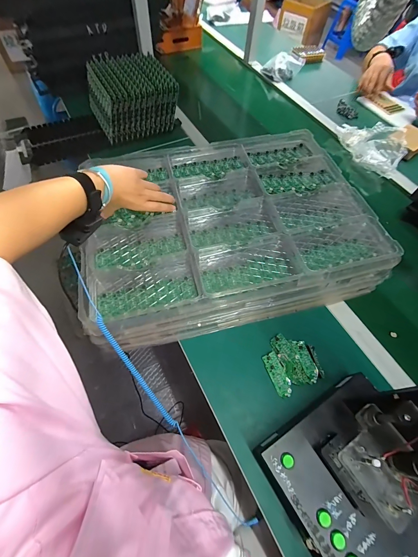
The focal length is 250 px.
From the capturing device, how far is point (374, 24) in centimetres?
69.5

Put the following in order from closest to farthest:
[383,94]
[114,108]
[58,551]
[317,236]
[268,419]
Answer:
1. [58,551]
2. [268,419]
3. [317,236]
4. [114,108]
5. [383,94]

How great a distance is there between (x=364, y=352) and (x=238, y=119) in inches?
45.71

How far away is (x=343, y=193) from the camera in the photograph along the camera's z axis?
1.765 ft

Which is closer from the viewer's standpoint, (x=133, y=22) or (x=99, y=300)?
(x=99, y=300)

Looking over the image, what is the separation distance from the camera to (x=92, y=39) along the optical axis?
31.29 inches

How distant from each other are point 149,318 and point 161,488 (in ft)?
0.73

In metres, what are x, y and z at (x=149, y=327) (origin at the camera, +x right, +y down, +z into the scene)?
(-0.096, 0.081, 0.409)

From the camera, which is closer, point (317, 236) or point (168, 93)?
point (317, 236)

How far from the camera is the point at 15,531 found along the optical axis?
0.14 metres

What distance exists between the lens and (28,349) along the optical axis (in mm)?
215

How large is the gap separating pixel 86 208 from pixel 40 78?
0.81m

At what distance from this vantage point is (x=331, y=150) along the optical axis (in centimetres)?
87.1

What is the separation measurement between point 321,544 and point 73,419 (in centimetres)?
32.9

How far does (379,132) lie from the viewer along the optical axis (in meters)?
0.77

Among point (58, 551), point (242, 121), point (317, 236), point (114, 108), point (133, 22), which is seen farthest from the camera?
point (242, 121)

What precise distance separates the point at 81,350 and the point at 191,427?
0.47 meters

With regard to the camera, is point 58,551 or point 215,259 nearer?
point 58,551

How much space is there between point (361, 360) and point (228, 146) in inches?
21.27

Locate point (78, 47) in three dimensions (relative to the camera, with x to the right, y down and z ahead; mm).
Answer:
(-414, -734, 797)

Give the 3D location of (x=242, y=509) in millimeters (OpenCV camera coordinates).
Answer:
(66, 449, 489)

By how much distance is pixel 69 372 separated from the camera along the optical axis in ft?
0.87
